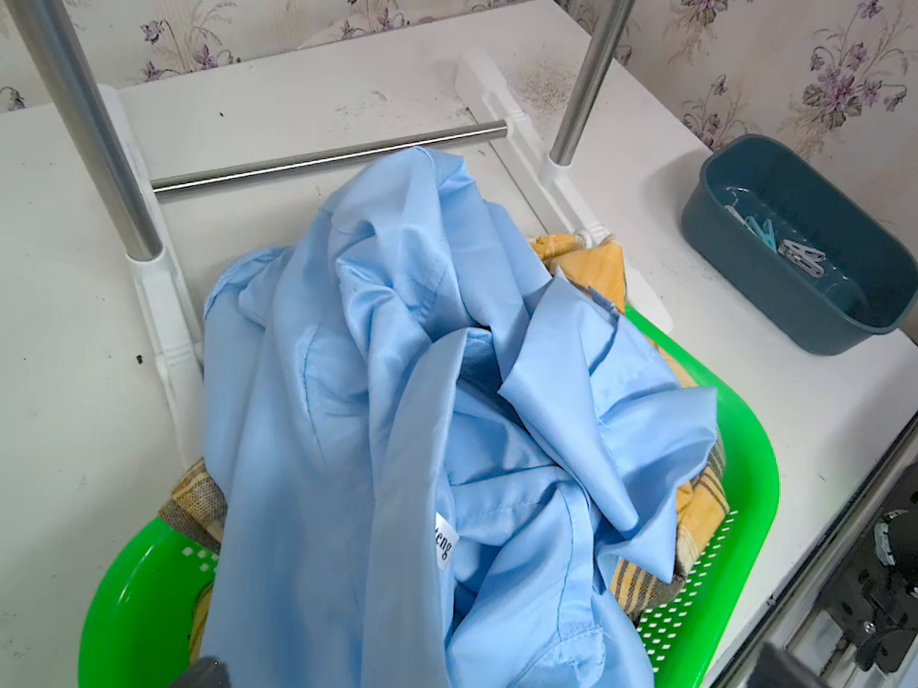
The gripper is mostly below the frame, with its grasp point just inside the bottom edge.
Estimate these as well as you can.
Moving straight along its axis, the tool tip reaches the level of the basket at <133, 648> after 11 cm.
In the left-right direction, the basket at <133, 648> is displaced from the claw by 17 cm left.
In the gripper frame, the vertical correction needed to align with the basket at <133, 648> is 13 cm down.
